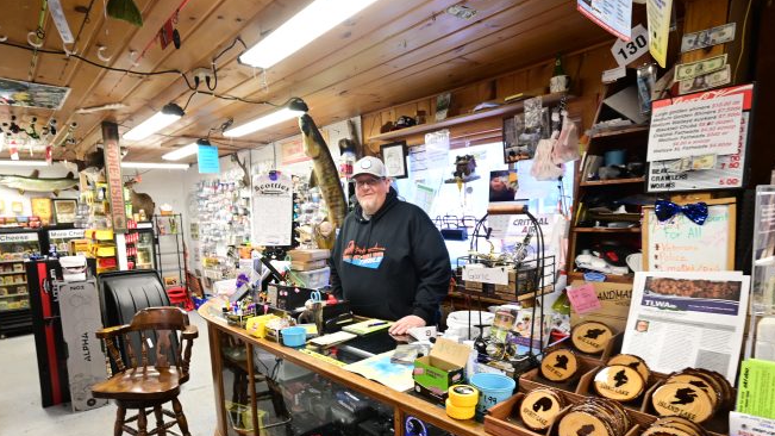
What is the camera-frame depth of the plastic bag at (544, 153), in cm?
320.7
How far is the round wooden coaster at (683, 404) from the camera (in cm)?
97.4
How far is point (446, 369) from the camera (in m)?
1.299
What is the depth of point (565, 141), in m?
3.090
